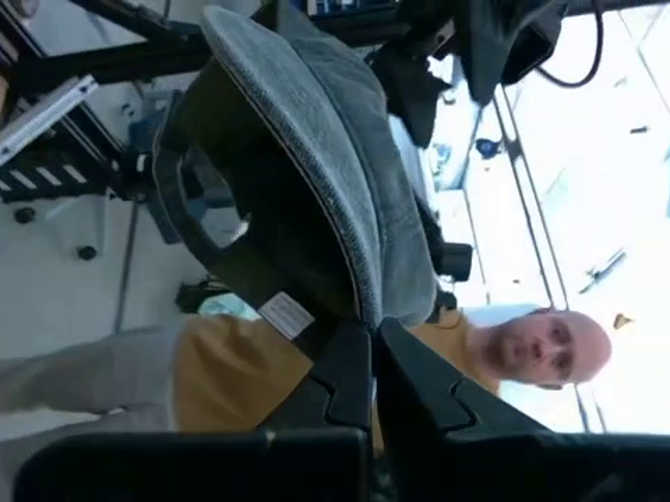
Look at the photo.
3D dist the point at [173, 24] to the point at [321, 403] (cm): 57
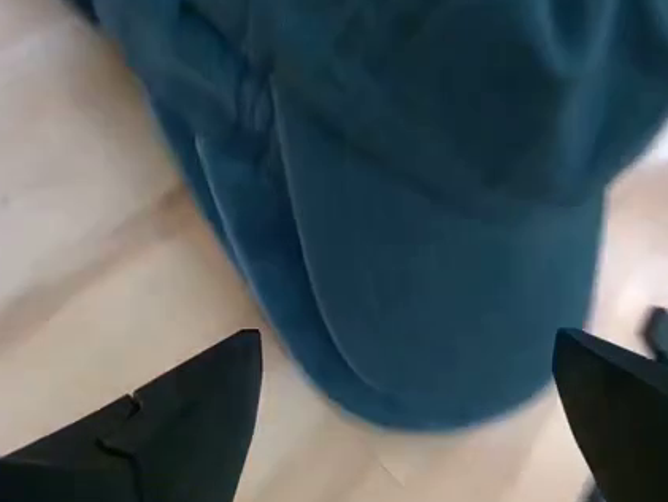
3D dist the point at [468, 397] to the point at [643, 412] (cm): 11
